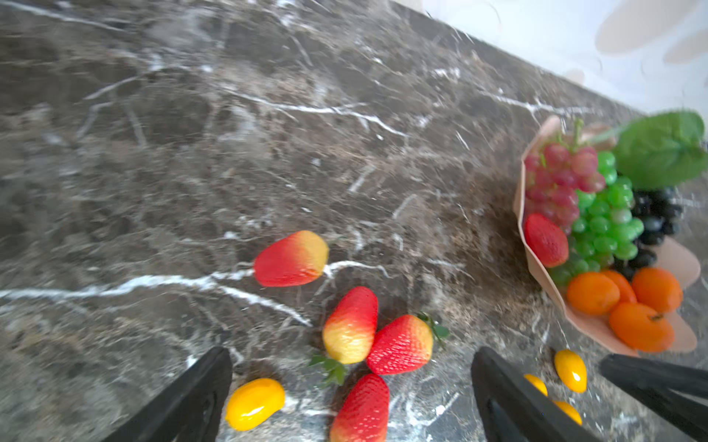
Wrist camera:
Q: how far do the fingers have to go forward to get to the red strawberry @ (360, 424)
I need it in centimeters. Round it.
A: 4 cm
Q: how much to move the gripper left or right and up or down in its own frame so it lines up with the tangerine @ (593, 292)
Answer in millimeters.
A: 250 mm to the right, 86 mm down
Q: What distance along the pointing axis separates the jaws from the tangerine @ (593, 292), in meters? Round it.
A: 0.13 m
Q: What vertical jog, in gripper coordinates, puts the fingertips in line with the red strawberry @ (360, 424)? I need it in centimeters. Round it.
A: 12 cm down
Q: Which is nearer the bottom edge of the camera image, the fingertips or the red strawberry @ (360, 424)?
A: the red strawberry @ (360, 424)
